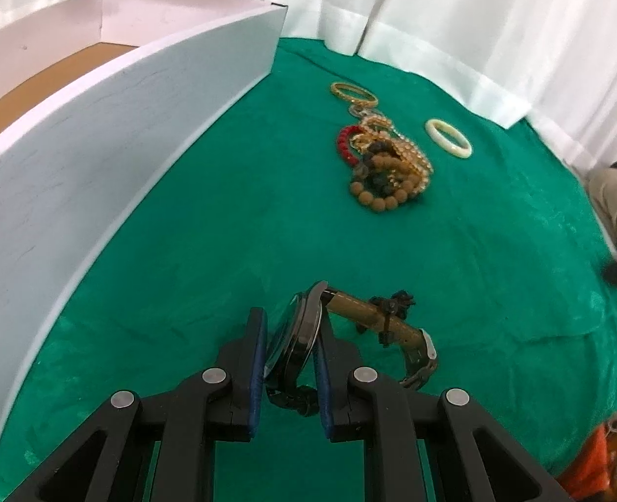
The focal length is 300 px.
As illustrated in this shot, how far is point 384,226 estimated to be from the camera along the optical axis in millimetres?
242

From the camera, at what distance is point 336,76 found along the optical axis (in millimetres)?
423

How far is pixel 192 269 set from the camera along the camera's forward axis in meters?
0.171

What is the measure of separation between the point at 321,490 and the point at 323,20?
2.223 feet

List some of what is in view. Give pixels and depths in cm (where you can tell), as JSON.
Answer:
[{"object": "gold bangle", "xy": [352, 94]}, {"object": "pale bangle", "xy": [449, 137]}, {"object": "brown strap", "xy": [370, 314], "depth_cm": 13.4}, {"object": "green cloth", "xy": [201, 228], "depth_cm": 18.9}, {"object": "watch", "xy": [299, 341], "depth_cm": 9.9}, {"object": "white box", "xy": [59, 189]}]

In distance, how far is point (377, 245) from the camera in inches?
8.92

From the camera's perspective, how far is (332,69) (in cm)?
43.4

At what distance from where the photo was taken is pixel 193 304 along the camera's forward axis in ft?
0.525

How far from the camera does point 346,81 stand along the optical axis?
421 mm

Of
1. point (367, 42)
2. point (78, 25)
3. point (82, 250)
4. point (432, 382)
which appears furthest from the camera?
point (367, 42)

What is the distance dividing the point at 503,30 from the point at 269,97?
59.8 cm

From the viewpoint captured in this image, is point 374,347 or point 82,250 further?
point 374,347

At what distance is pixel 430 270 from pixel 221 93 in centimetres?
23.6

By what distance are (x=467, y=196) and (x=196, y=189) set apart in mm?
296

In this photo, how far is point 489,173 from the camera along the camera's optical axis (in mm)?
390

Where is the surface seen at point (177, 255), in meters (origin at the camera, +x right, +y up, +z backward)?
(-0.079, -0.003, -0.173)

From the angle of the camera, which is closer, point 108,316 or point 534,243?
point 108,316

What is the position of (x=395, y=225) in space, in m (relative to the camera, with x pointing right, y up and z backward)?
(0.073, 0.021, -0.247)
